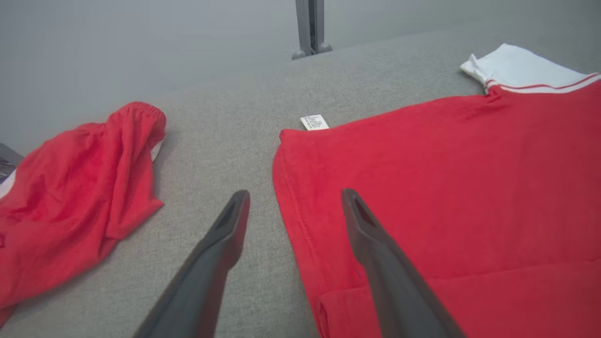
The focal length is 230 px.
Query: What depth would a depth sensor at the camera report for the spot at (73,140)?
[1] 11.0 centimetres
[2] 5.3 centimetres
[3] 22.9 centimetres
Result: [3]
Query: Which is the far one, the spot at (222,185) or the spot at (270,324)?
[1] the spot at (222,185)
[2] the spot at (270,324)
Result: [1]
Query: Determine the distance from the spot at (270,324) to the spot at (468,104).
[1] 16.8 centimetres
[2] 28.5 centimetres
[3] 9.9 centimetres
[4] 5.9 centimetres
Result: [2]
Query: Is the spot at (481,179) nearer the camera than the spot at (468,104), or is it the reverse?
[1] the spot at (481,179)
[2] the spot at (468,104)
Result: [1]
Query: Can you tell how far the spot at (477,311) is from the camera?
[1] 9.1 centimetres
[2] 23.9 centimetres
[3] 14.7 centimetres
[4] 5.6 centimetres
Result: [3]
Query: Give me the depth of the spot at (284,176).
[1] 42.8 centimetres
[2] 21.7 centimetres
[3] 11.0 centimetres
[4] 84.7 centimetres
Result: [2]
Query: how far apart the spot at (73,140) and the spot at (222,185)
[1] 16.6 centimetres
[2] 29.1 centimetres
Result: [1]
